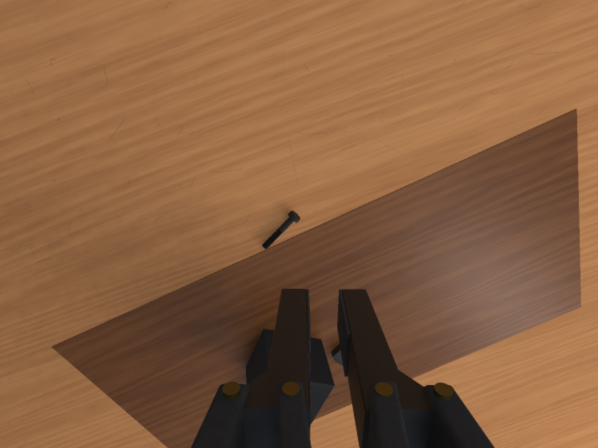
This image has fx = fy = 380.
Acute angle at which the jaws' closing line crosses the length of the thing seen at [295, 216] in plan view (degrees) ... 46 degrees
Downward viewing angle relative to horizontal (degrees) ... 60 degrees
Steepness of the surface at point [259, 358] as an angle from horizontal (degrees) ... 90 degrees
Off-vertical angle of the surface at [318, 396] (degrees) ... 90 degrees
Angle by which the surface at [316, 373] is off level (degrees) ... 90 degrees
